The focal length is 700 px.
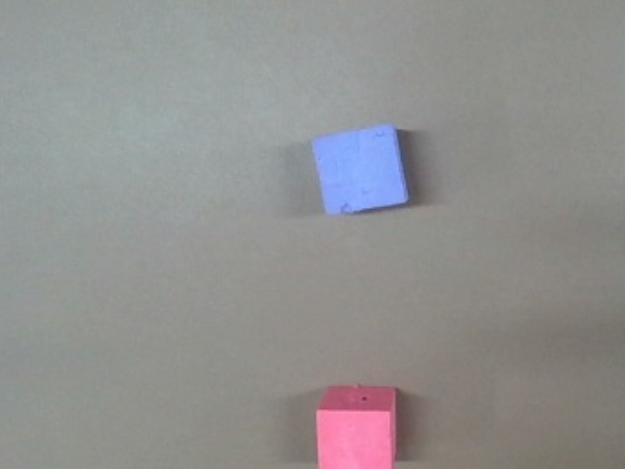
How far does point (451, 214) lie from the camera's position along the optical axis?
0.578 m

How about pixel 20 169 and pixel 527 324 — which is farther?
pixel 20 169

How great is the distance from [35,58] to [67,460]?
0.353 meters

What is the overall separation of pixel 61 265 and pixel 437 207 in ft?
1.078

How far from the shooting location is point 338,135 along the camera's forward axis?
0.530m

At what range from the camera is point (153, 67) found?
2.001 ft

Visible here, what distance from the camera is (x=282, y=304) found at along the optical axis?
611 mm

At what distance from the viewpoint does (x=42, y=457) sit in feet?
2.179

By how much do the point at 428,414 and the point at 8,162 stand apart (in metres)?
0.419

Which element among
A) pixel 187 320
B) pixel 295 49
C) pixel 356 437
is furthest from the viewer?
pixel 187 320

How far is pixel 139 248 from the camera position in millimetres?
628

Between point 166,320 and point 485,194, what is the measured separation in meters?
0.298

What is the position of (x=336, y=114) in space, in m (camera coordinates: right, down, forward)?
(0.022, -0.098, 0.587)

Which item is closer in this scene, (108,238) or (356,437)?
(356,437)

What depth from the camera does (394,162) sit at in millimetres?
525

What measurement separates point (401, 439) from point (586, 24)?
15.08 inches

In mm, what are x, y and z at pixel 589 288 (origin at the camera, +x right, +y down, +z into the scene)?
(235, 45, 563)

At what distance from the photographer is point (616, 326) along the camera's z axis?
562 mm

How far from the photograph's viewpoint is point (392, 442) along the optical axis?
55.7 cm

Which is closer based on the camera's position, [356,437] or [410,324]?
[356,437]

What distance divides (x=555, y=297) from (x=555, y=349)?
0.046 m

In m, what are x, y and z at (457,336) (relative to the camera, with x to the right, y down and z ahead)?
(0.125, 0.088, 0.587)

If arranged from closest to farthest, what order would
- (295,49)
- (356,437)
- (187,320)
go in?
(356,437) < (295,49) < (187,320)
